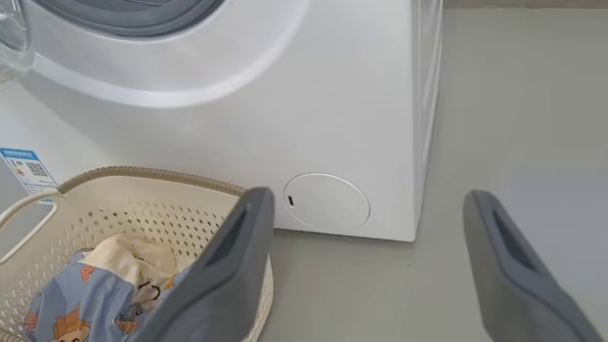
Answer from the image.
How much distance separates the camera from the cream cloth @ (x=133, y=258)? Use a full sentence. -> In this image, the depth of the cream cloth @ (x=133, y=258) is roughly 22.9 in.
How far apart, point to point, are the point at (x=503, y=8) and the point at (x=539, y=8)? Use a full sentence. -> The segment joining the point at (x=503, y=8) and the point at (x=539, y=8) has a length of 3.1 in.
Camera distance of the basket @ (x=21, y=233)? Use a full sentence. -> By my estimate, the basket @ (x=21, y=233) is 22.3 in from the camera.
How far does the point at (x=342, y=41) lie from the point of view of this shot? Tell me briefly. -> The point at (x=342, y=41) sits 16.6 in from the camera.
